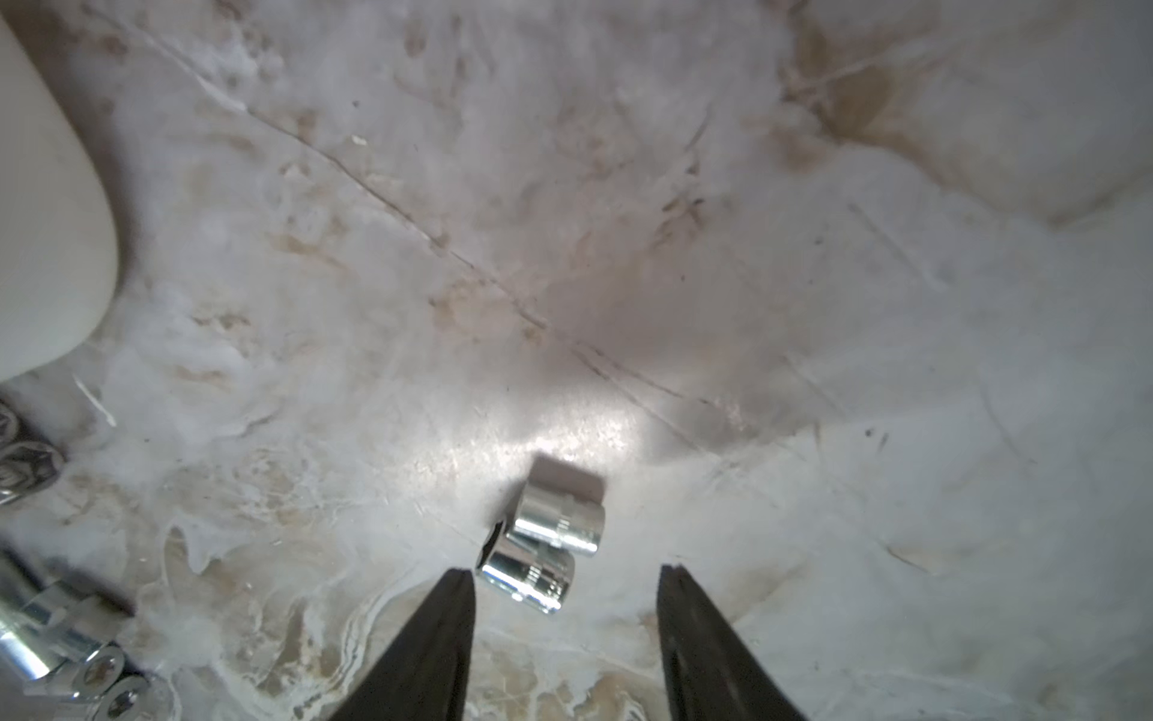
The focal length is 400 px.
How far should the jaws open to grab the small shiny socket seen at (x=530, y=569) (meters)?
0.017 m.
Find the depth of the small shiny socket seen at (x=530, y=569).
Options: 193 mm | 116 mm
116 mm
